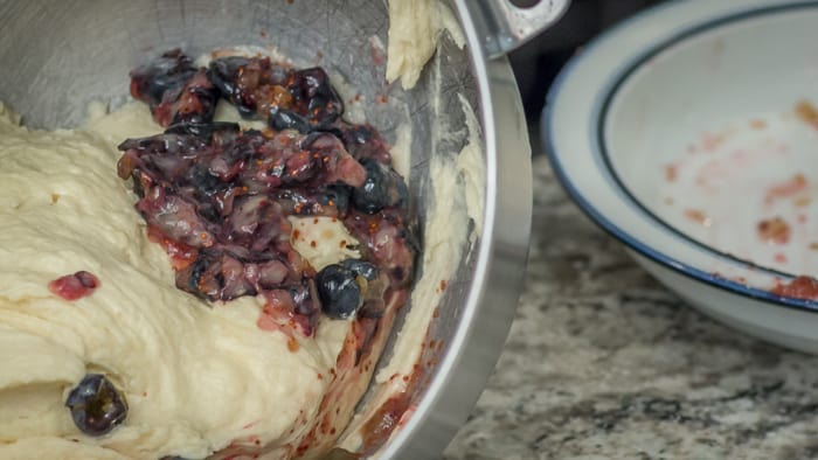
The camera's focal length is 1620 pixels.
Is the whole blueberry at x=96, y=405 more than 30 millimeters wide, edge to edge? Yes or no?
No.

